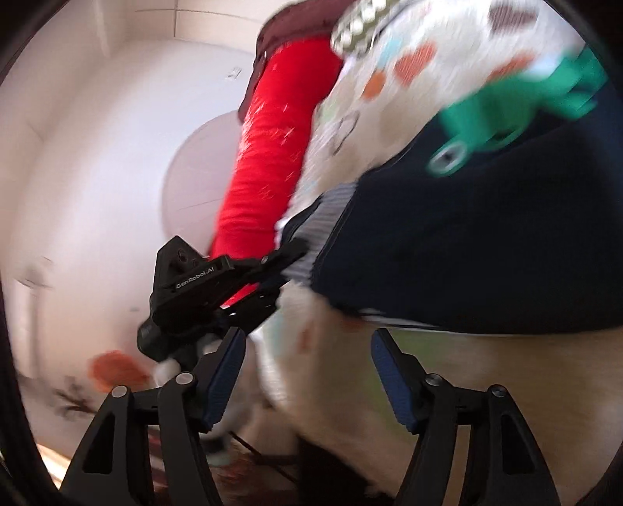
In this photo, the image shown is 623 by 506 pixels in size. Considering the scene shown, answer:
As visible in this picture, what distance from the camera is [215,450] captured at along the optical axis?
139mm

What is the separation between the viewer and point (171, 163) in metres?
1.326

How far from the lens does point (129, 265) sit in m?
1.246

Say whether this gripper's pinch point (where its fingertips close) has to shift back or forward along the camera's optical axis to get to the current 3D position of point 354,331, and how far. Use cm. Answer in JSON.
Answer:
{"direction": "forward", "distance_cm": 9.1}

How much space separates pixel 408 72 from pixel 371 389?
382 millimetres

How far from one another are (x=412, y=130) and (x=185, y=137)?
5.576 ft

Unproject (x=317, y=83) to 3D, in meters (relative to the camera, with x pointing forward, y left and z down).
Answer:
(0.568, -0.030, -0.561)

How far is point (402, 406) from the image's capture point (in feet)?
0.223

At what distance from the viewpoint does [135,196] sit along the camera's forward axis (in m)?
1.247

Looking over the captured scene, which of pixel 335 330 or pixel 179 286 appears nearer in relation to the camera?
pixel 179 286

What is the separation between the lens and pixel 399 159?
7.23 inches

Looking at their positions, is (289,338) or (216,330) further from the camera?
(289,338)

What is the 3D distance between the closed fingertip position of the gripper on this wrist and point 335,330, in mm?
130

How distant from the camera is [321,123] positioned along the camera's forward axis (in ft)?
1.950

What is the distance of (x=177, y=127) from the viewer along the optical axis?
1336 mm

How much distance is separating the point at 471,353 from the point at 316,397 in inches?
7.71

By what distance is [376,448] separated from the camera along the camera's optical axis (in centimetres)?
14.1

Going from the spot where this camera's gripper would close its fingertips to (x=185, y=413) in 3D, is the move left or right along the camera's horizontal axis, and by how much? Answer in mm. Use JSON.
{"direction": "left", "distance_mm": 38}

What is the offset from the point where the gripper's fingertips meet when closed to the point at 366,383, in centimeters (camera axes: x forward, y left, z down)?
(5.2, -4.8, 6.1)

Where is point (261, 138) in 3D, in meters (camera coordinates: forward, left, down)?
(0.568, 0.123, -0.347)

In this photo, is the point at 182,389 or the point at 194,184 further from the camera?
the point at 194,184

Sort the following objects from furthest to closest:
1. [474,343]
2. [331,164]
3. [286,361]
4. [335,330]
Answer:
[331,164] → [286,361] → [335,330] → [474,343]

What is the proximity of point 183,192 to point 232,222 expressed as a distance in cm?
106.5

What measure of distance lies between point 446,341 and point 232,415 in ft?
0.588

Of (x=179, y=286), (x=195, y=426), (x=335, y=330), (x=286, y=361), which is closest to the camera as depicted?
(x=195, y=426)

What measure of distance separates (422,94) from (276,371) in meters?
0.452

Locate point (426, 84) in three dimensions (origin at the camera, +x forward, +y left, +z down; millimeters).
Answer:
(191, -138, -213)
